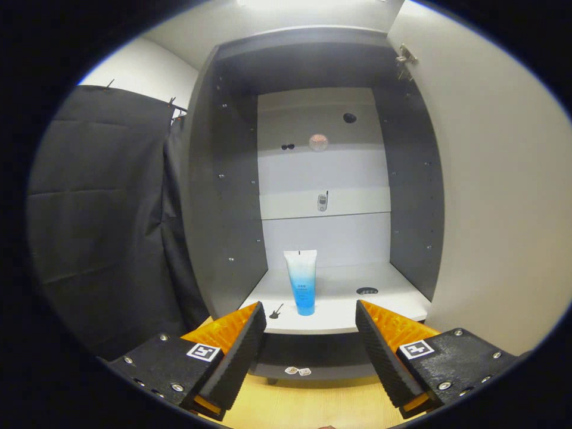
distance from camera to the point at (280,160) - 48.5 cm.
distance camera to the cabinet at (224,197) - 33.7 cm.
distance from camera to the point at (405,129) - 29.0 cm.
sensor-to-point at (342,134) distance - 44.8 cm.
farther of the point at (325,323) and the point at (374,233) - The point at (374,233).
